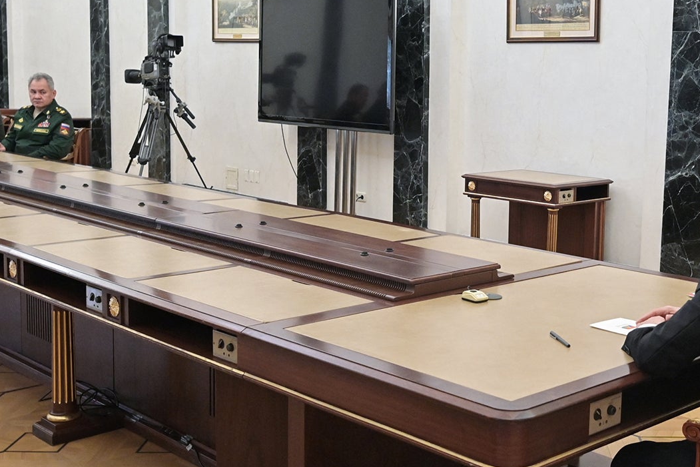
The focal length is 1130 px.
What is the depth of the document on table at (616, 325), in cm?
280.1
